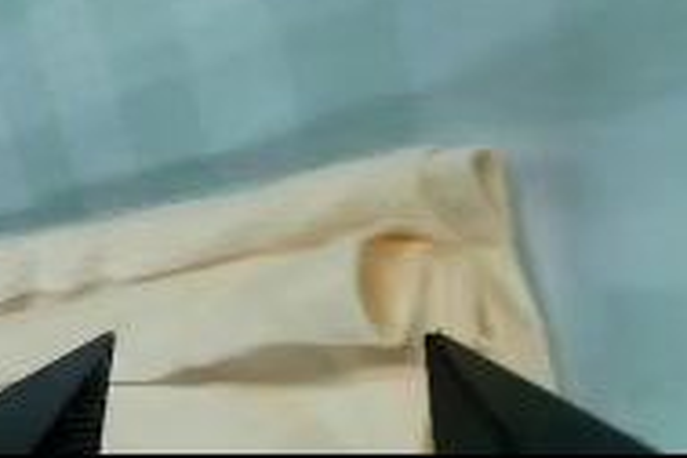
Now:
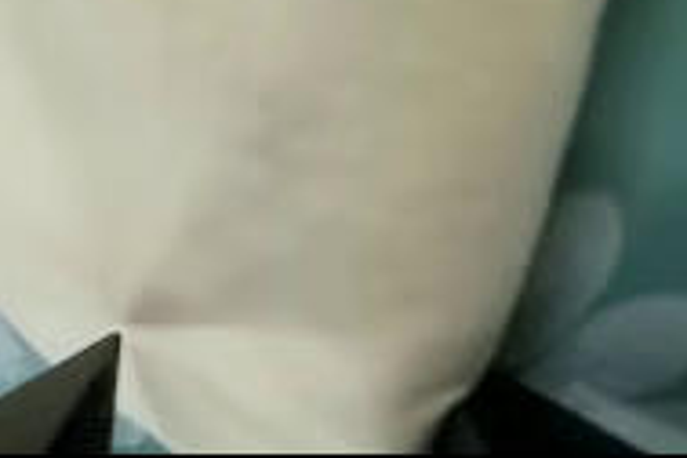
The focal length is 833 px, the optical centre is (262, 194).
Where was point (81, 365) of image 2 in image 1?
on the gripper
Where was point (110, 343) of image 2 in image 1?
on the gripper
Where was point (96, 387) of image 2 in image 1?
on the gripper
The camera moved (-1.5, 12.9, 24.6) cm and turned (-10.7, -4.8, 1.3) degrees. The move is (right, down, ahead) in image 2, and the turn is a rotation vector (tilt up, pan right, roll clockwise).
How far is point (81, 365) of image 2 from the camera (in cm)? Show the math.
Match in image 1: it moves with the camera, so can't triangulate
Depth by eye ≈ 17.1 cm
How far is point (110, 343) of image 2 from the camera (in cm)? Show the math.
Match in image 1: it moves with the camera, so can't triangulate
Depth by eye ≈ 18.8 cm
